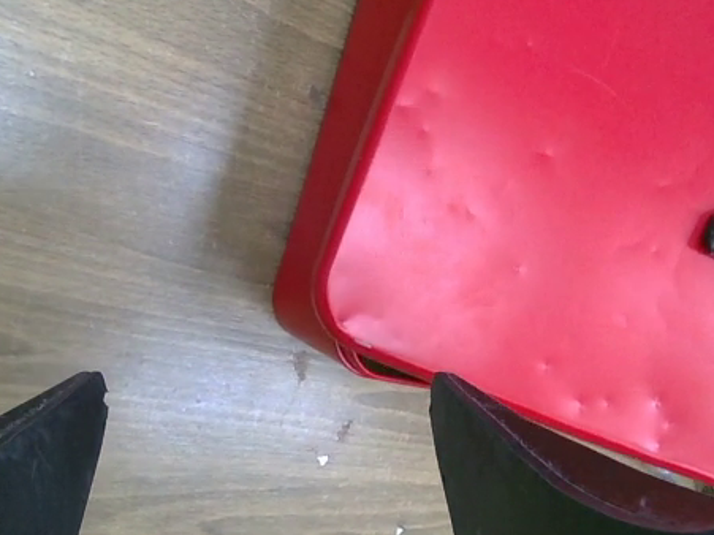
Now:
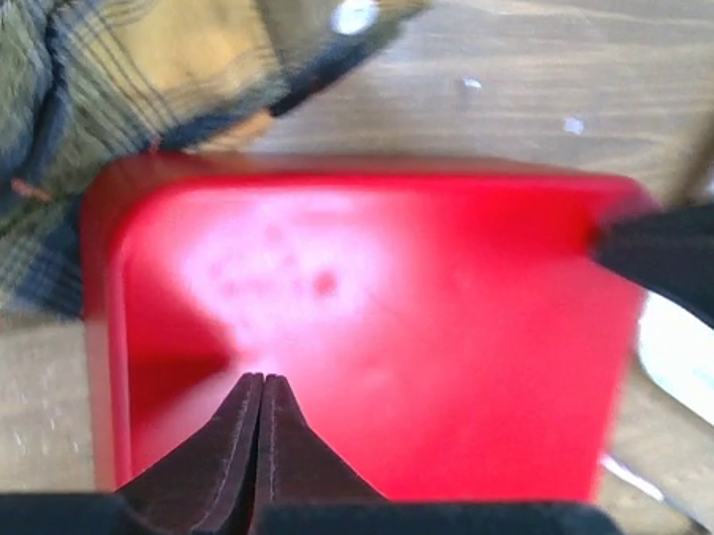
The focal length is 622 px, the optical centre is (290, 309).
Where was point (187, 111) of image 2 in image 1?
out of view
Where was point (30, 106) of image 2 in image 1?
out of view
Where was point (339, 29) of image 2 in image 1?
out of view
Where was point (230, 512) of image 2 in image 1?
on the gripper
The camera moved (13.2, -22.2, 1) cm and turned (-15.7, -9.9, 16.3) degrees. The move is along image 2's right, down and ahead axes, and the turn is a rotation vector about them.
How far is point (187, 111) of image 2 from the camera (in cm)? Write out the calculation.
Match in image 1: out of view, so can't triangulate
Depth by eye ≈ 19.0 cm
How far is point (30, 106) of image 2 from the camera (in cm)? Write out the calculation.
Match in image 1: out of view, so can't triangulate
Depth by eye ≈ 12.2 cm
